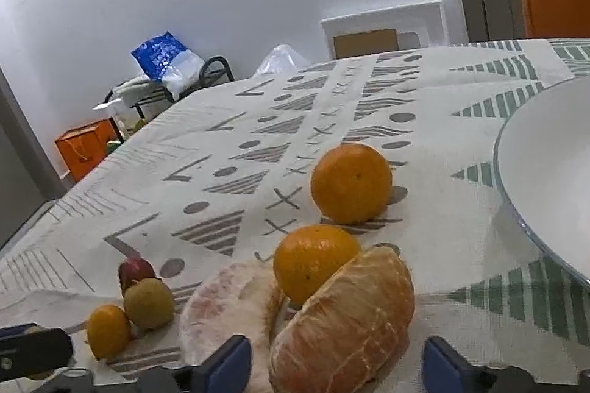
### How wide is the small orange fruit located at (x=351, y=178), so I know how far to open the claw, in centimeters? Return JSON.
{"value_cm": 4.1}

